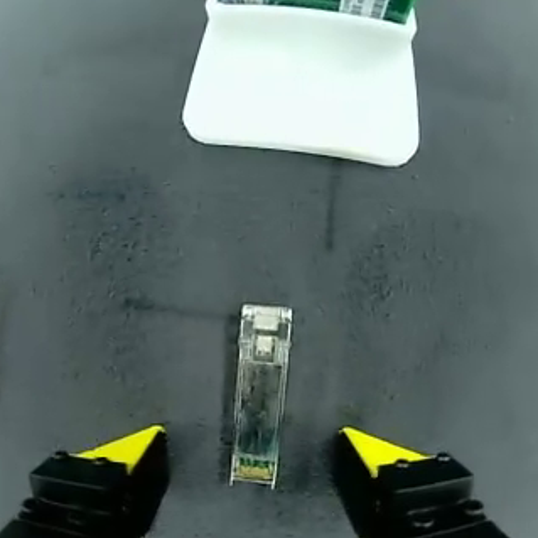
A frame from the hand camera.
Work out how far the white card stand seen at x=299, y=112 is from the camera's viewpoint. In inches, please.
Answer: 4.2
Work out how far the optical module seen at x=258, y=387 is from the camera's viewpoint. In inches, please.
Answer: 4.1
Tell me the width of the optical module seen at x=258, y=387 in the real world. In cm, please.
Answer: 1.5
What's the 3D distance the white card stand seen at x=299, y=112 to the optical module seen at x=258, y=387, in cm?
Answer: 8.9
